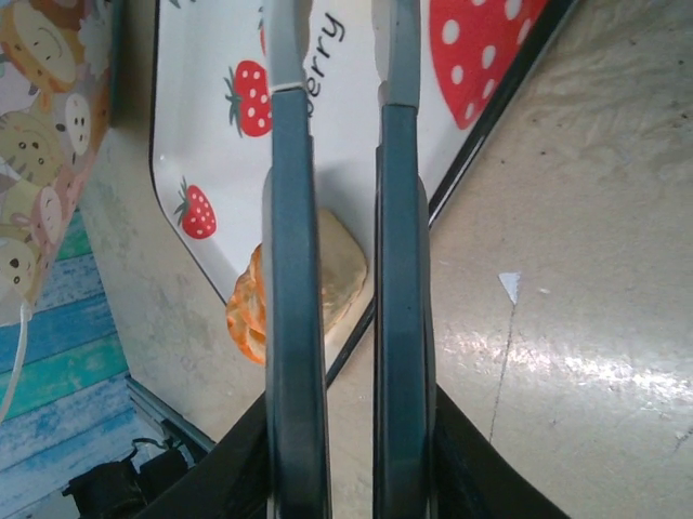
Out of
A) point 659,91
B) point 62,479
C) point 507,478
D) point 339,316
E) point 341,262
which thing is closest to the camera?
point 507,478

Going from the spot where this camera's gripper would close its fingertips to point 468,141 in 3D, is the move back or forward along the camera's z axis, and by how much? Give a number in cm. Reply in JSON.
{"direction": "forward", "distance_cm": 6.5}

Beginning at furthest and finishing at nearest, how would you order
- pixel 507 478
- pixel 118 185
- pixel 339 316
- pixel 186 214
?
pixel 118 185, pixel 186 214, pixel 339 316, pixel 507 478

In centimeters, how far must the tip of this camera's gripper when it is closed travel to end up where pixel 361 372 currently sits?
17.5

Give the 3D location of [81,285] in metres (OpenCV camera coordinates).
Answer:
(-0.495, 0.054, 0.786)

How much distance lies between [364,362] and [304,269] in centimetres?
19.5

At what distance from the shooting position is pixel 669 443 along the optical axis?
5.80 inches

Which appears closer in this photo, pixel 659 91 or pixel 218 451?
pixel 218 451

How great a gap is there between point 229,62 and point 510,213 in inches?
8.26

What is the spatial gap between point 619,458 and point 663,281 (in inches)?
2.93

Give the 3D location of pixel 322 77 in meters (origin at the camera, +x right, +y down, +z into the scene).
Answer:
(-0.013, -0.093, 0.219)

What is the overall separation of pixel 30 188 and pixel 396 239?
30.4 centimetres

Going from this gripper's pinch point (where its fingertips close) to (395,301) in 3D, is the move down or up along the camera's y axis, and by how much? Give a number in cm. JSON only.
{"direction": "up", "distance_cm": 2.5}

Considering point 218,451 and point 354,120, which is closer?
point 218,451

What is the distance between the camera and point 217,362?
1.456 feet

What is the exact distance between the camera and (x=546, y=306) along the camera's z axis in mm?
167

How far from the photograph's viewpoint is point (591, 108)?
0.450 ft

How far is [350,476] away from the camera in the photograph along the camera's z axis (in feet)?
1.017

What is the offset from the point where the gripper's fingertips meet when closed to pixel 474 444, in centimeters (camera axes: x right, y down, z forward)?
(2.0, -0.1, -2.6)

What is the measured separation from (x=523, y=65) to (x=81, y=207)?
76.0 centimetres

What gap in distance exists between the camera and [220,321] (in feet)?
1.335

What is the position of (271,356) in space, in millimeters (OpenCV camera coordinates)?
(-13, 18, 75)

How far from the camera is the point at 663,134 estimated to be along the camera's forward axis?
125 millimetres

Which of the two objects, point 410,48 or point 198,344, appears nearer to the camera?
point 410,48

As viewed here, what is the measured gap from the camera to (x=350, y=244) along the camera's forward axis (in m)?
0.220

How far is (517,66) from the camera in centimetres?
14.1

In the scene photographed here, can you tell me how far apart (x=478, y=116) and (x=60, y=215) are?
316 mm
